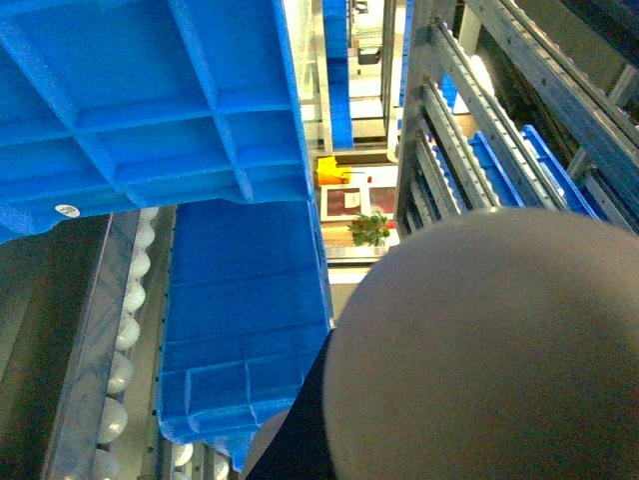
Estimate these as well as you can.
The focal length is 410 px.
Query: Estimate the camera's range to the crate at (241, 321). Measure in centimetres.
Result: About 37.1 centimetres
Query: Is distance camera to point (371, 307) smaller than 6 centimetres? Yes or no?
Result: No
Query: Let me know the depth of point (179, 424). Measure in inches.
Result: About 13.2 inches
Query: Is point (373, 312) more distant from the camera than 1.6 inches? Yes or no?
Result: Yes
